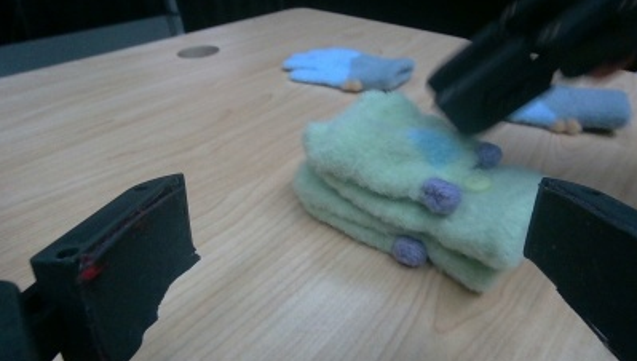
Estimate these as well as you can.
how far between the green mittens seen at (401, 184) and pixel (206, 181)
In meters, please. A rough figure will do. 0.12
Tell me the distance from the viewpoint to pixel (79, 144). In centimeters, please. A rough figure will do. 25
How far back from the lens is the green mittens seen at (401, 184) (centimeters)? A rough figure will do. 15
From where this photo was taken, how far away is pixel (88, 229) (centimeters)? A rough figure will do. 6
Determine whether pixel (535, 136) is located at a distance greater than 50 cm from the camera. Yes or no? no
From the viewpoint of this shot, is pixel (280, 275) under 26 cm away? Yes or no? yes
